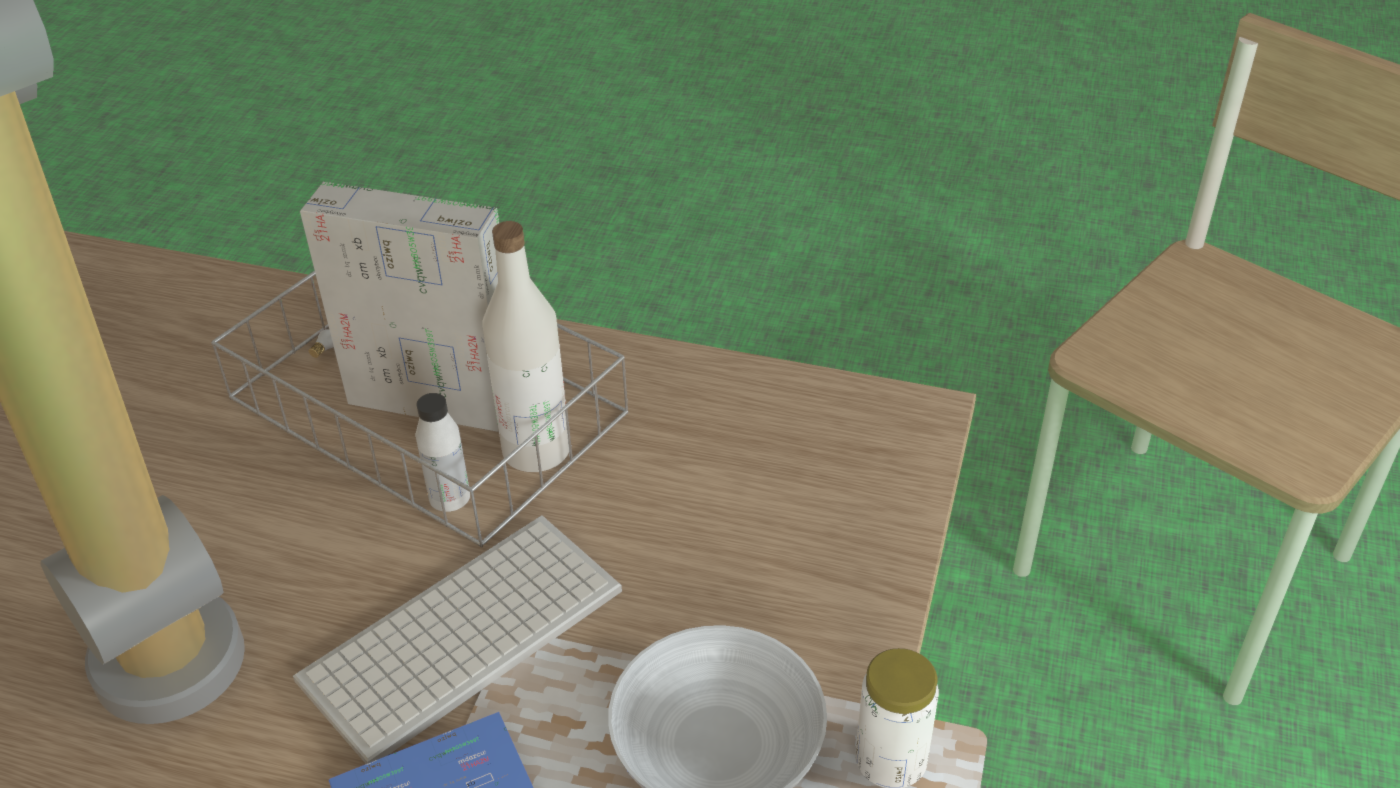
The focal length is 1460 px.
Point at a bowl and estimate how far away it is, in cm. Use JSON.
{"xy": [717, 712], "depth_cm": 135.9}
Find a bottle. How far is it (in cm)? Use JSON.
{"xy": [441, 452], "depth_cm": 149.8}
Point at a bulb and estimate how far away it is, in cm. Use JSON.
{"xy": [321, 343], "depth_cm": 173.5}
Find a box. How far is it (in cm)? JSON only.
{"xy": [406, 297], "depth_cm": 153.9}
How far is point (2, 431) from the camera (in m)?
1.659
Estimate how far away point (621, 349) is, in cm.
174.6
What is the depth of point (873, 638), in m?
1.426
